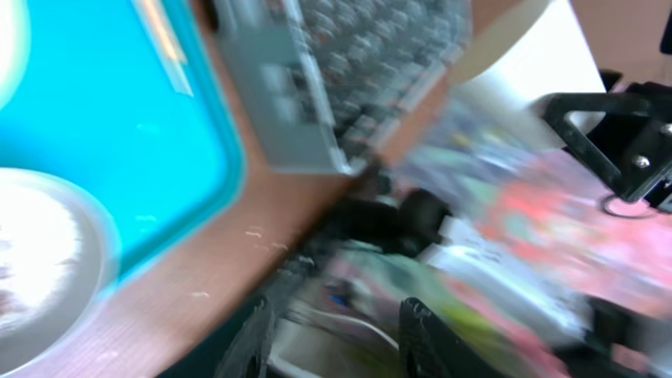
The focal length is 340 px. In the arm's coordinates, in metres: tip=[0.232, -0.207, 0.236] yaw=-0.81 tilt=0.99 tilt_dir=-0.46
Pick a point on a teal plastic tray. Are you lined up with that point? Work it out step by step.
Teal plastic tray: pixel (106, 127)
Going straight down, the gripper lands at: (56, 205)
Error right in the image ≈ 0.043 m
Error up in the image ≈ 0.052 m
Image right, in the arm's axes = (cos(yaw), sin(yaw)) = (cos(-0.81), sin(-0.81)) = (0.689, -0.724)
Image up, in the arm's axes = (-sin(yaw), cos(yaw)) = (0.724, 0.689)
Move = error right · image right + error up · image up = 0.043 · (0.689, -0.724) + 0.052 · (0.724, 0.689) = (0.067, 0.005) m
Goal = tip + move = (0.232, -0.207) + (0.067, 0.005) = (0.299, -0.202) m
Length of the move = √(0.067² + 0.005²) = 0.067 m
Lined up (within 0.02 m)? 0.067 ≥ 0.02, so no
